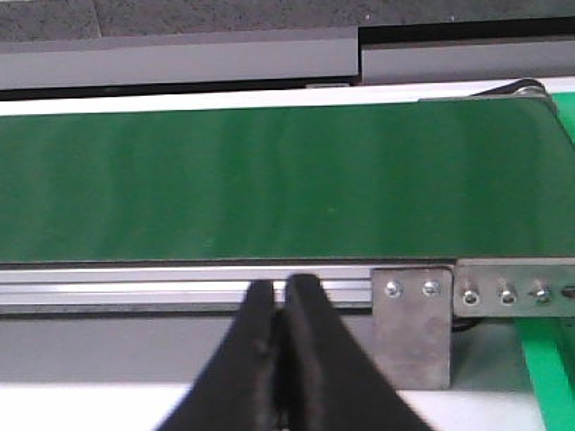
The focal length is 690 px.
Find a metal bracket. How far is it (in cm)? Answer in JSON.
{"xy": [412, 297], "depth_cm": 28.2}
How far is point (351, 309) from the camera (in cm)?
29.2
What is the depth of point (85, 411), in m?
0.313
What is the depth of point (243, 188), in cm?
34.1
